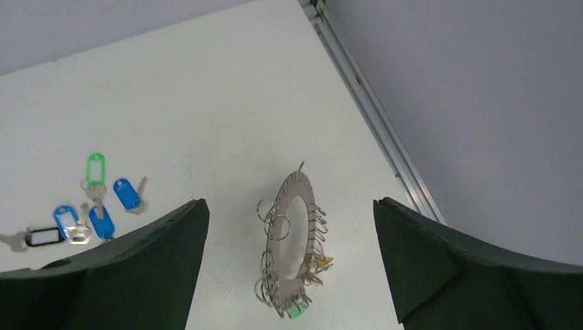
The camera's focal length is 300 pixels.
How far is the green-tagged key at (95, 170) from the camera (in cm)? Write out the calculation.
Actual size ≈ 4.9 cm
Edge pixels: (95, 152), (95, 186)
Size in pixels = 186 − 152 = 34 px
Distance from the camera = focal length × actual size ÷ size in pixels = 300 × 4.9 ÷ 34 = 43.2 cm
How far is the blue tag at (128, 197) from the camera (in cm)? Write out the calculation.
Actual size ≈ 4.9 cm
Edge pixels: (117, 179), (135, 208)
Size in pixels = √((135 − 117)² + (208 − 179)²) = 34 px
Distance from the camera = focal length × actual size ÷ size in pixels = 300 × 4.9 ÷ 34 = 43.2 cm
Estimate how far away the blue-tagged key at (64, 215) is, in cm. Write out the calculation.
Actual size ≈ 3.7 cm
Edge pixels: (60, 205), (71, 230)
Size in pixels = √((71 − 60)² + (230 − 205)²) = 27 px
Distance from the camera = focal length × actual size ÷ size in pixels = 300 × 3.7 ÷ 27 = 41.1 cm
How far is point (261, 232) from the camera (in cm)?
42.3
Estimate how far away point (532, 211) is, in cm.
37.3
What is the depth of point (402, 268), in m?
0.11
